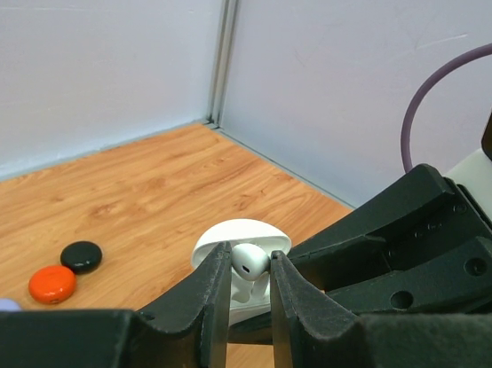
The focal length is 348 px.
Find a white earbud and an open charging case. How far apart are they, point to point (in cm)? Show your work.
White earbud: at (249, 260), depth ≈ 13.8 cm
Open charging case: at (242, 234), depth ≈ 15.2 cm
Offset across the image ≈ 1.0 cm
Depth offset = 15.2 − 13.8 = 1.4 cm
Straight-line distance = √(offset across the image² + depth offset²) = √(1.0² + 1.4²) = 1.7 cm
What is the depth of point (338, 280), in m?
0.205
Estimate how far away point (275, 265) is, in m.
0.121
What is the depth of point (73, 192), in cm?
55.6
